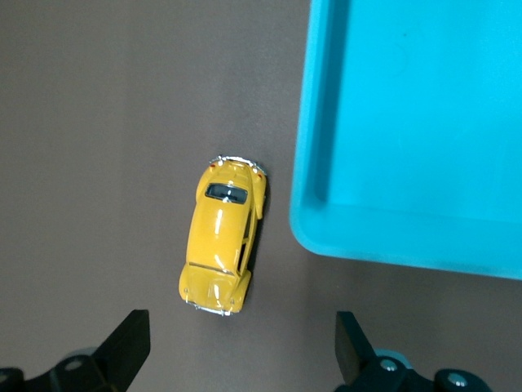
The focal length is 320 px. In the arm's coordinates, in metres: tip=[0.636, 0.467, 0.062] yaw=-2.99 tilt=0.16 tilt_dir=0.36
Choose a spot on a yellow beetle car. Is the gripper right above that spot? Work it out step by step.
Yellow beetle car: pixel (214, 279)
Spot straight below the gripper: (262, 275)
Gap right in the picture: about -0.027 m
Gap up in the picture: about 0.006 m
Picture right, in the arm's axes = (cos(yaw), sin(yaw)) = (cos(-2.99), sin(-2.99)) = (-0.989, -0.151)
Picture up, in the arm's axes = (-sin(yaw), cos(yaw)) = (0.151, -0.989)
Move = gap right * picture right + gap up * picture up = -0.027 * (-0.989, -0.151) + 0.006 * (0.151, -0.989) = (0.028, -0.002) m
Target = tip + move = (0.636, 0.467) + (0.028, -0.002) = (0.664, 0.465) m
Distance to move = sqrt(0.028^2 + (-0.002)^2) = 0.028 m
Lined up (within 0.02 m)? 0.028 >= 0.02, so no
